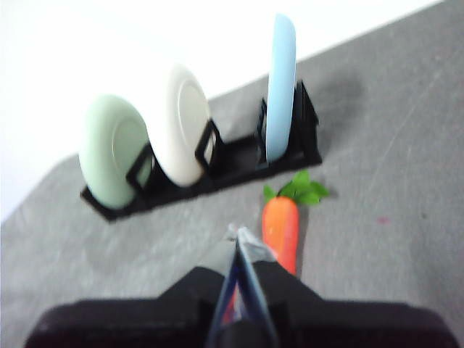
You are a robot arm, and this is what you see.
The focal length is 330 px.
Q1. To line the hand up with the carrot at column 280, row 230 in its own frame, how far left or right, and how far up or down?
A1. Move 4.6 centimeters to the right and 11.1 centimeters down.

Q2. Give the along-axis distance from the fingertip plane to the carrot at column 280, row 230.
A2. The carrot at column 280, row 230 is 18.6 centimeters ahead.

